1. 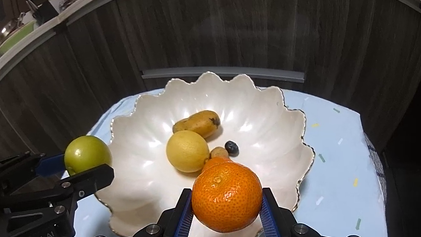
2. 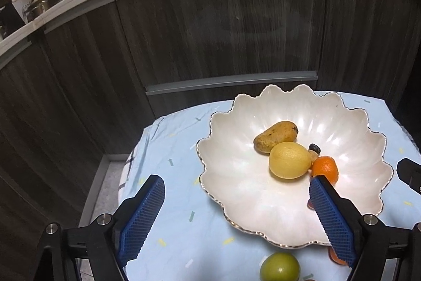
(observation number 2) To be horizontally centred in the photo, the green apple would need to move left.
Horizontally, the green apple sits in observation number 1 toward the left.
